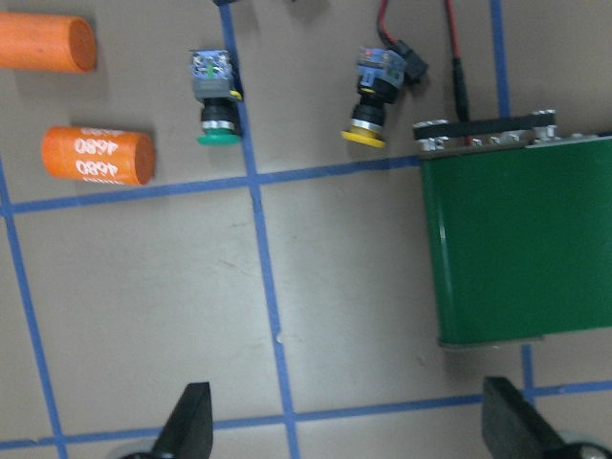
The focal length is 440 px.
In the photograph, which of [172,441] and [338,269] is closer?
[172,441]

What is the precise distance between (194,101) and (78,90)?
109mm

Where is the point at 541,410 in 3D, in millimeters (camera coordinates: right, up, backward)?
(233, -180, -443)

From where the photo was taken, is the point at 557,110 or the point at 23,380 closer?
the point at 557,110

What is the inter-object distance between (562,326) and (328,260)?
204mm

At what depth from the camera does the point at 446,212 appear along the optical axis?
1.138 feet

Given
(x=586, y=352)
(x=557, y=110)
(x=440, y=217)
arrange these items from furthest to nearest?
1. (x=586, y=352)
2. (x=557, y=110)
3. (x=440, y=217)

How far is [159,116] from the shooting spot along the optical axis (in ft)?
1.355

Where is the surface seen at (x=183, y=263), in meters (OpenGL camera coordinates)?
(-0.122, -0.031, -0.431)

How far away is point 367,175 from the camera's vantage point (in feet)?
1.363

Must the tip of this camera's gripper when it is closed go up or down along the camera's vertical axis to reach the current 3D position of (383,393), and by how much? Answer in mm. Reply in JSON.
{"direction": "down", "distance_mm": 105}

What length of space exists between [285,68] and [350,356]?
11.09 inches

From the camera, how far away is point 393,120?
0.408 metres

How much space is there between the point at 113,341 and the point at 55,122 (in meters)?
0.218

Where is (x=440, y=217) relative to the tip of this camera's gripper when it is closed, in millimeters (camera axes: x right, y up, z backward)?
(91, 68, -187)

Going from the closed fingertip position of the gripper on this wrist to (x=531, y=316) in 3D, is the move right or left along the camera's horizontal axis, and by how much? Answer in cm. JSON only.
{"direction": "right", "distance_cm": 16.5}

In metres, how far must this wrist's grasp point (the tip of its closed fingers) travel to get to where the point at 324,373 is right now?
0.295

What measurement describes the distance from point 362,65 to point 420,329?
251mm

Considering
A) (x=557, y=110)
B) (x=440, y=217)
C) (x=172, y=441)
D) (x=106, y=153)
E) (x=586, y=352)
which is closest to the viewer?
(x=172, y=441)

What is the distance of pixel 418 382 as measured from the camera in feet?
1.449

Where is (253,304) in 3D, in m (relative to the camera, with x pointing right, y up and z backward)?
(-0.054, -0.072, -0.435)

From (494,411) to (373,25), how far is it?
0.355 meters

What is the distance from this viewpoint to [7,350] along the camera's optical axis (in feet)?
1.468

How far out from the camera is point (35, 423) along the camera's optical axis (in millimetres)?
457

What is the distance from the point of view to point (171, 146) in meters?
0.417

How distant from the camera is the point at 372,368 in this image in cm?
44.1

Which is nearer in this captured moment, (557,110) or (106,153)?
(106,153)
